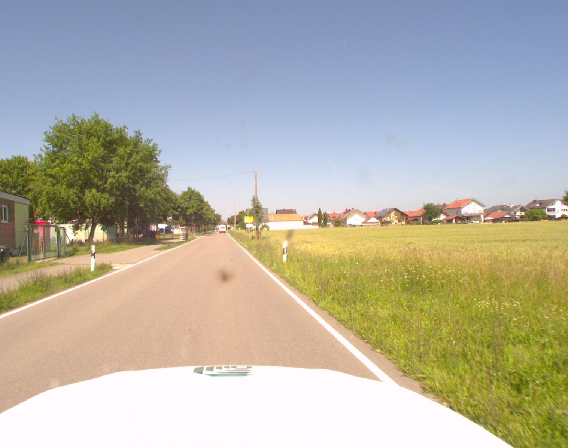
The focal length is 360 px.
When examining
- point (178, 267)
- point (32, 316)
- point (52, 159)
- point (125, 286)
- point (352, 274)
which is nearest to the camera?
point (32, 316)

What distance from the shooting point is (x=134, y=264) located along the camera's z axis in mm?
15661

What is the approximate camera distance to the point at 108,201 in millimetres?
33463

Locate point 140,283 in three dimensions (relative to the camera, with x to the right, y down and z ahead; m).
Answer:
(-4.24, 1.73, 10.02)

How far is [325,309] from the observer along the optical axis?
6905mm

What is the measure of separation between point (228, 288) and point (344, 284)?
3.06 m

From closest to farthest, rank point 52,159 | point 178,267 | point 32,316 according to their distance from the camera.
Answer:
point 32,316, point 178,267, point 52,159

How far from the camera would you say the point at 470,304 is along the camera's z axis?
6.45 m

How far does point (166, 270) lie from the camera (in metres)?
13.3

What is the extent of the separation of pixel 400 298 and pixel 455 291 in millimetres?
949

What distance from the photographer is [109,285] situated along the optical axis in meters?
9.52

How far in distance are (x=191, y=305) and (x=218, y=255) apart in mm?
14162

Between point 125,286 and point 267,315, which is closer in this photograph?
point 267,315

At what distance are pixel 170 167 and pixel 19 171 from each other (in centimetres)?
2505

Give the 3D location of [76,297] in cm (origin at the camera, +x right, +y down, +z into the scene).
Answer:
(-485, 169, 771)

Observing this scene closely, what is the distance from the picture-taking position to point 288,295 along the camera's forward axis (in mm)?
8417

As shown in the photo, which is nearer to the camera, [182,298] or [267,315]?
[267,315]

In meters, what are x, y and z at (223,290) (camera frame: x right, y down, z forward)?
(-1.58, 1.66, 9.04)

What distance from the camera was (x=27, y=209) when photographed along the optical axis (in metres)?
23.8

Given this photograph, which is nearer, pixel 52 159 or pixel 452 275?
pixel 452 275

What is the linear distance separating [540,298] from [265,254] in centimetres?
1227

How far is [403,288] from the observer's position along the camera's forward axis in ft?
27.0

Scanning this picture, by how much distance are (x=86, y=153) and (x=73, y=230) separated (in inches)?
481
